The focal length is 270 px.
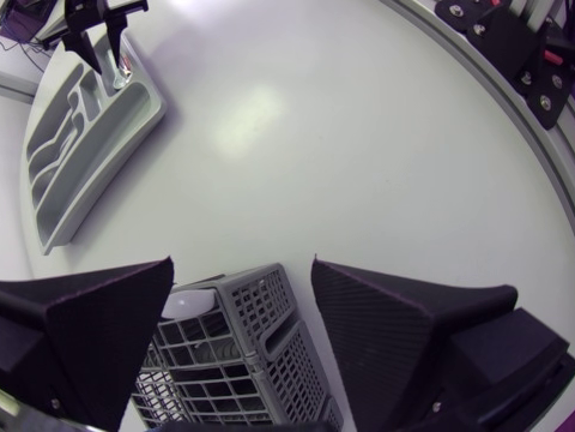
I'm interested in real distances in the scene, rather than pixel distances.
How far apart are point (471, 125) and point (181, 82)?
349 mm

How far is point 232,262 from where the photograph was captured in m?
0.282

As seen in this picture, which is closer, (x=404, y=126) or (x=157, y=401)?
(x=157, y=401)

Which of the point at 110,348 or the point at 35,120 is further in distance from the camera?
the point at 35,120

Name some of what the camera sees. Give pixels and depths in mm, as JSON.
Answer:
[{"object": "cutlery basket", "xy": [232, 348], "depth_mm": 151}]

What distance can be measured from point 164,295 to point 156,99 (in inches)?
10.87

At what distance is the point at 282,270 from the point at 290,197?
7.1cm

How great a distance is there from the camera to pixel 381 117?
239mm

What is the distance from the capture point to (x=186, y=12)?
31.3 cm

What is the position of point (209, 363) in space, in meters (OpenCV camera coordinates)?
(-0.047, 0.097, 0.154)

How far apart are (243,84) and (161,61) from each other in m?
0.161

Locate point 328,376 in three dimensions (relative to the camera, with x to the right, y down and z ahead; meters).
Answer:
(0.048, 0.166, 0.246)

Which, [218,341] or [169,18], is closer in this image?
[218,341]

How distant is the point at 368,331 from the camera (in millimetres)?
68

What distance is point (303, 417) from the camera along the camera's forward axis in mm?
171

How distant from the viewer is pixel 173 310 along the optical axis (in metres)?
0.133

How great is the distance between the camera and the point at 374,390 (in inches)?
2.44

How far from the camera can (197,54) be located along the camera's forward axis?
303mm
